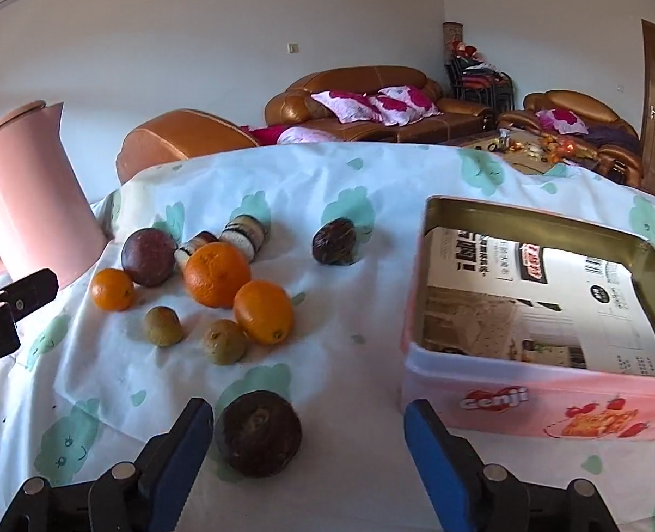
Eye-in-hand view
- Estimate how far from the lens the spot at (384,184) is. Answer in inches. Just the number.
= 10.7
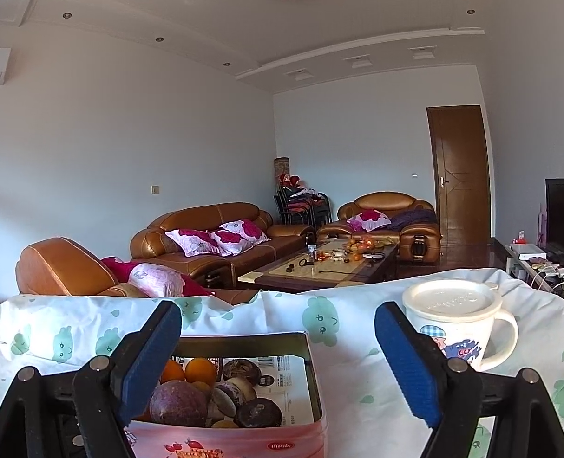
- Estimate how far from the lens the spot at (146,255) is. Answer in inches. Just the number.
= 95.0
